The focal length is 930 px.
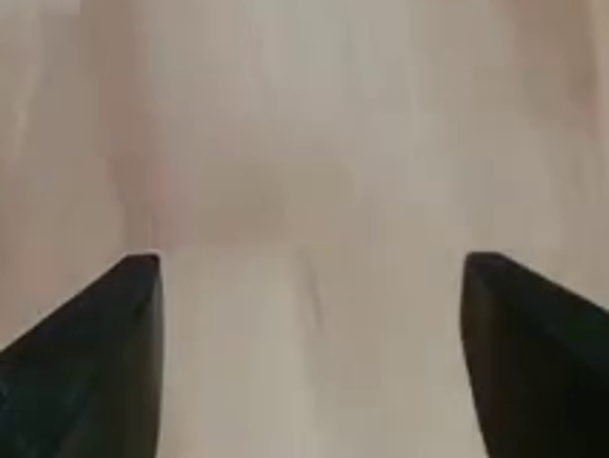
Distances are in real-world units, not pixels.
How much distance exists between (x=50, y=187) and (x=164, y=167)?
0.034 m

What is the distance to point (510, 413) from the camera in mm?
97

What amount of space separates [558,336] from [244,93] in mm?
187

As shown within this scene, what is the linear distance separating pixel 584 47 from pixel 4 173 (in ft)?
0.554

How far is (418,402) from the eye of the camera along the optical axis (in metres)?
0.267

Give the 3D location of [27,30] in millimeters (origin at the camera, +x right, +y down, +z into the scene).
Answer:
(-81, -58, 261)

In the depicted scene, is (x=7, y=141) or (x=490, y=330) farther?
(x=7, y=141)

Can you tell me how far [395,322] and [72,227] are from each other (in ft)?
0.313

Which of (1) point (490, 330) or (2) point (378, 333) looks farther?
(2) point (378, 333)

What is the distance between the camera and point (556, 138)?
26.2 cm

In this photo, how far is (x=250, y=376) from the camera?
267mm

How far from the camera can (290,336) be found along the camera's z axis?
0.873 ft

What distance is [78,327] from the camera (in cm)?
8.3

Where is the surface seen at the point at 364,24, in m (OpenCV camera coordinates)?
(0.017, -0.058, 0.261)

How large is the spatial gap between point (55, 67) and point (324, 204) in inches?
3.43

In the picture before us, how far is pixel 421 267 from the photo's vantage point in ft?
0.869

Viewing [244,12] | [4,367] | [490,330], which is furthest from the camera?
[244,12]

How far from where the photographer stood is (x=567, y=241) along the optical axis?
264 millimetres

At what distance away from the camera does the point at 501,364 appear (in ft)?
0.318

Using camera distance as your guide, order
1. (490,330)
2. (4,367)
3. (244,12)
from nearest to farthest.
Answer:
(4,367) → (490,330) → (244,12)

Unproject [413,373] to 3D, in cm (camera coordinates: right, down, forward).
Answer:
(2.9, 3.9, 26.7)

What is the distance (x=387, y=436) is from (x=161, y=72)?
4.73 inches
